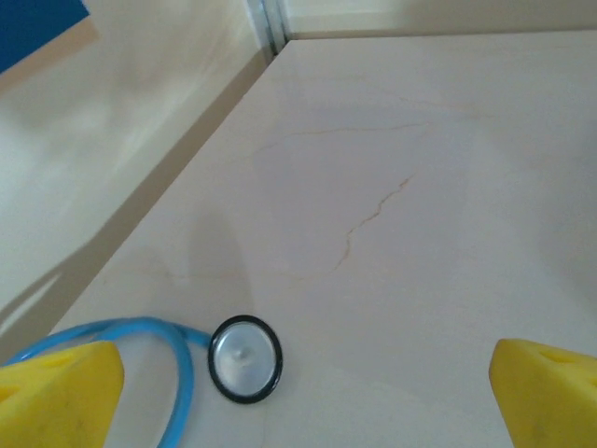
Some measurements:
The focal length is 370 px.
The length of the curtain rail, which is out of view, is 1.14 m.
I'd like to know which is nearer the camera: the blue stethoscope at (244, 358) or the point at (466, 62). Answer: The blue stethoscope at (244, 358) is nearer.
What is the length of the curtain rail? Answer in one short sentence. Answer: The curtain rail is 1.14 m long.
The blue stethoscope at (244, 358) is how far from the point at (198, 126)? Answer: 298 mm or so.
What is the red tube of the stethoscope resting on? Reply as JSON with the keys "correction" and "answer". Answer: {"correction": "The tube is blue, not red.", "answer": "a pale surface with thin brownish veins"}
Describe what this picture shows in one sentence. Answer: A gripper's two fingers reach over a pale, marble-like surface where a stethoscope lies on the left beside a light wall.
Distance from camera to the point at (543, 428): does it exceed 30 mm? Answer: yep
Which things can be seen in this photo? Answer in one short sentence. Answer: A stethoscope, a pale veined surface, two yellow gripper fingers and part of a dark blue item are in view.
